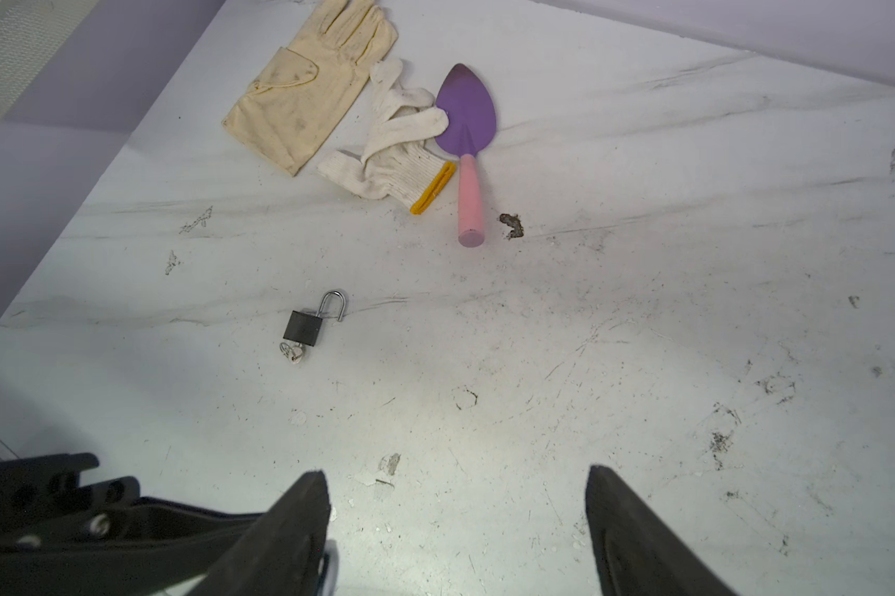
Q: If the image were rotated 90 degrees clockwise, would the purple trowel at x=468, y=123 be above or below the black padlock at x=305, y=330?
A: Below.
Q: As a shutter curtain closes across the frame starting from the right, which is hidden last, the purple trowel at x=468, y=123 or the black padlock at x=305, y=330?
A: The black padlock.
